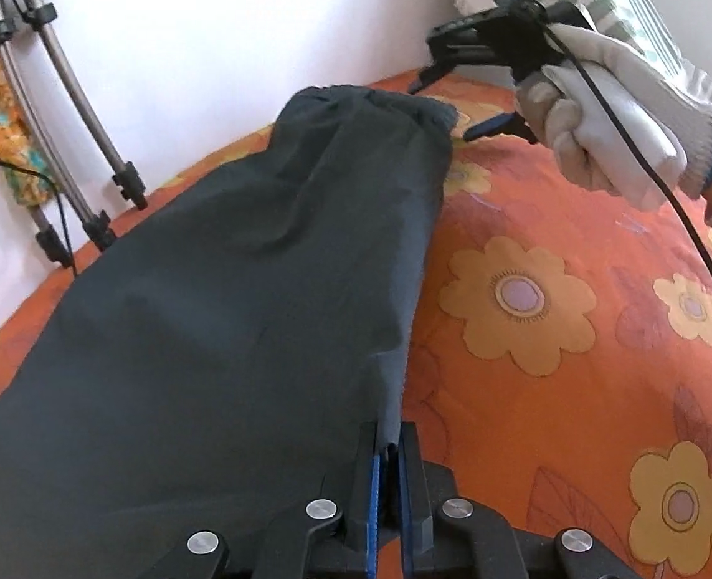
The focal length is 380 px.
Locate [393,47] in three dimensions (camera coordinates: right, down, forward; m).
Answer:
(0.046, -0.363, 0.486)

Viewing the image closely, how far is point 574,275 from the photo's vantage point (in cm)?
20.2

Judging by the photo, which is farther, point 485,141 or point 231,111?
point 231,111

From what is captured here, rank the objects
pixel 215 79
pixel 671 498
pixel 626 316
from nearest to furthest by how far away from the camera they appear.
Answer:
pixel 671 498, pixel 626 316, pixel 215 79

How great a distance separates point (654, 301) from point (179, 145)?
0.439m

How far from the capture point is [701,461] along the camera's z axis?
113 millimetres

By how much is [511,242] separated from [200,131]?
1.095 feet

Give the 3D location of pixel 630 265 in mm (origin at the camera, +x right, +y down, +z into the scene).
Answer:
(177, -20, 201)

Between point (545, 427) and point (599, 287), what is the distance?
0.099 m

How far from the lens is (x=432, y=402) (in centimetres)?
16.5

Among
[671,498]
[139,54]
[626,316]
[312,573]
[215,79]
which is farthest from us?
[215,79]

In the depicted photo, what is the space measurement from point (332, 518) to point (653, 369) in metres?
0.182

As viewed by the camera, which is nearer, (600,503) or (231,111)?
(600,503)

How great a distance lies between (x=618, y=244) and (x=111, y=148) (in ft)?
1.386

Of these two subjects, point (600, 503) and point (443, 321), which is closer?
point (600, 503)

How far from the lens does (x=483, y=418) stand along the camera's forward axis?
156mm

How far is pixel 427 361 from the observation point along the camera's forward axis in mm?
180

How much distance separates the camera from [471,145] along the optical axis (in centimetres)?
31.8

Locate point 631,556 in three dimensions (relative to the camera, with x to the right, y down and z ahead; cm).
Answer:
(11.3, 10.8, 9.6)

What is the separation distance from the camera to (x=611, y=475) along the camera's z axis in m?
0.124

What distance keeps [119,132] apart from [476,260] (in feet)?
1.135

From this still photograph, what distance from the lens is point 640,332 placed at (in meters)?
0.168

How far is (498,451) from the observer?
5.67 inches
